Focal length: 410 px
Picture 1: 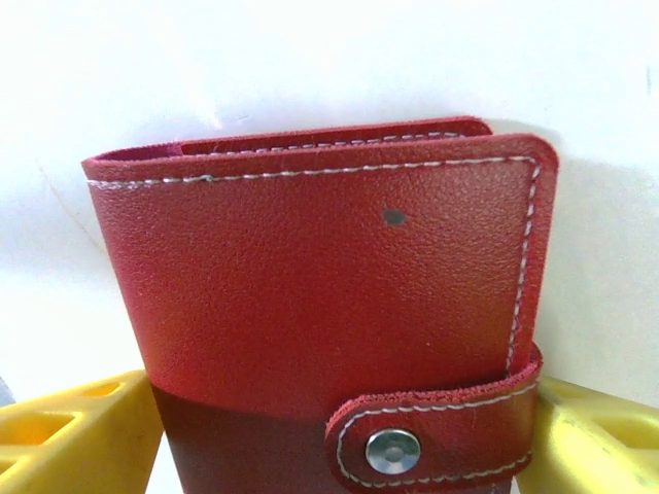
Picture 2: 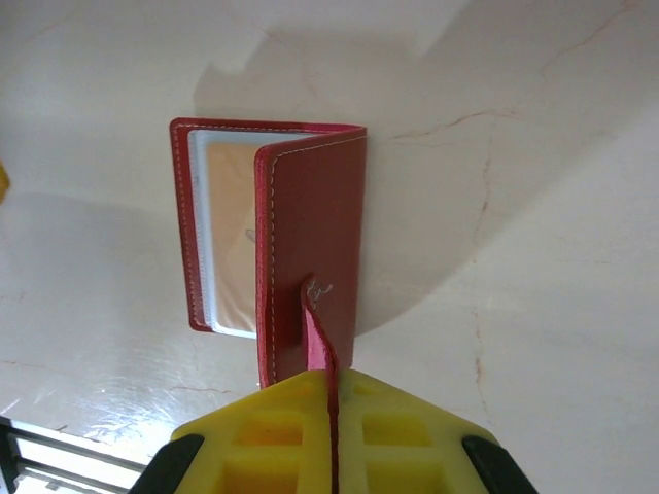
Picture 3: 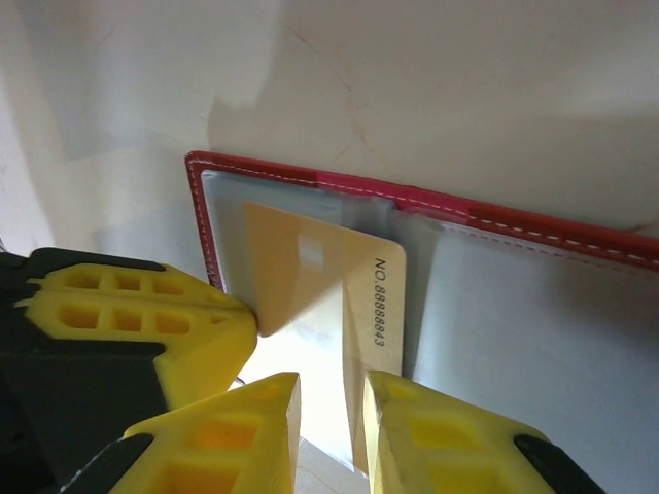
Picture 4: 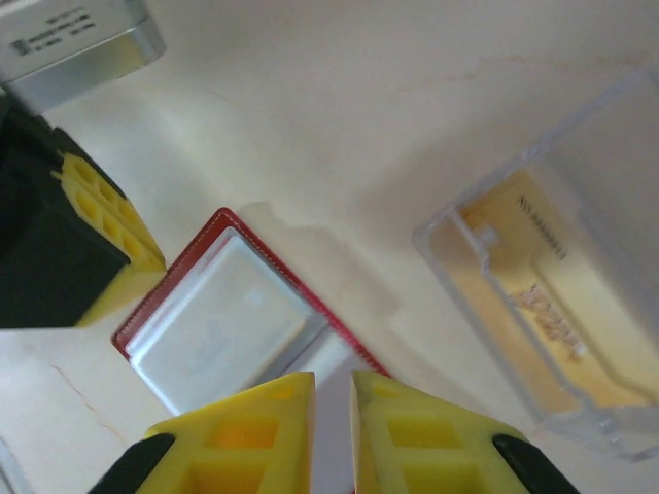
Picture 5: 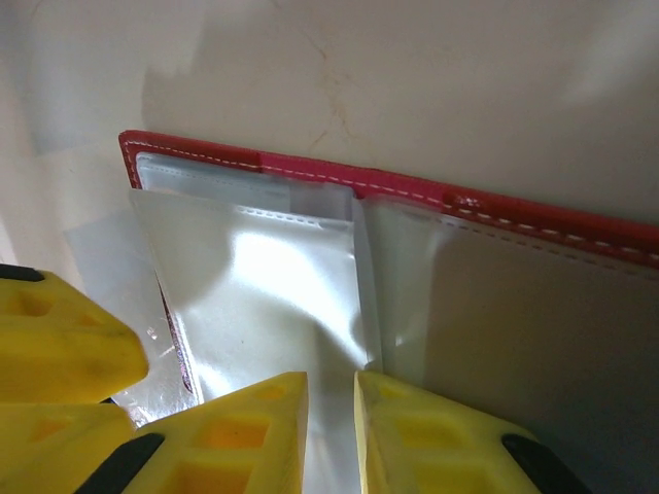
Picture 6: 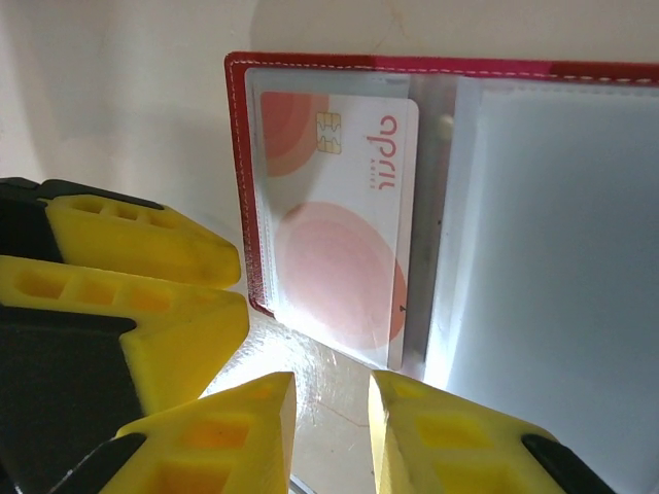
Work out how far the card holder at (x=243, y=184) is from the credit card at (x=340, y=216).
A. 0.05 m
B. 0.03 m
A
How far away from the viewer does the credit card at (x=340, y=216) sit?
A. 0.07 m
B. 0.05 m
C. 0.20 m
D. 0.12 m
D
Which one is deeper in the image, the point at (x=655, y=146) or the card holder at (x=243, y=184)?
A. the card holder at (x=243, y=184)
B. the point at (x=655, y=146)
A
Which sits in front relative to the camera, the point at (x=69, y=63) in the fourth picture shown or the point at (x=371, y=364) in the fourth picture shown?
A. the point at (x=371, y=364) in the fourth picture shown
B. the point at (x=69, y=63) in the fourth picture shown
B
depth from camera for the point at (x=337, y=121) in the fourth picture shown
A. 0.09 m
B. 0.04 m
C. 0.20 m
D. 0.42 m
C
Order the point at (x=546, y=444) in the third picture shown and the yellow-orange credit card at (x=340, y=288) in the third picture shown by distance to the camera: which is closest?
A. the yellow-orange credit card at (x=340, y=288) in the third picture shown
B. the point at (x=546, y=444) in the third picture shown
B
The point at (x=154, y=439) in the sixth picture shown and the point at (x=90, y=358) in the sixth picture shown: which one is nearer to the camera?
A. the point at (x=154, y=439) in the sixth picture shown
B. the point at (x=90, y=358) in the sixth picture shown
A
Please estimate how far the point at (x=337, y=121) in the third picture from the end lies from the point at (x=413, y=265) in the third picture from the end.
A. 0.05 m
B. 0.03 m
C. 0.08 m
C
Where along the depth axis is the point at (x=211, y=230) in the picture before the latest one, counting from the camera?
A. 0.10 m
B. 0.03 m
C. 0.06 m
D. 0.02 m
A
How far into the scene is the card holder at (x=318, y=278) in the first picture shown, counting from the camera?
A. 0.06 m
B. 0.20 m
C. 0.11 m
A
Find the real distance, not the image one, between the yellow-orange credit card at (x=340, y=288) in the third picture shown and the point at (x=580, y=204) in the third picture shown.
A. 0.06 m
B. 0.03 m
A
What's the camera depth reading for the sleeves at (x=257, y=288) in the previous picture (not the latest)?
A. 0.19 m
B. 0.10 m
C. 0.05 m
B
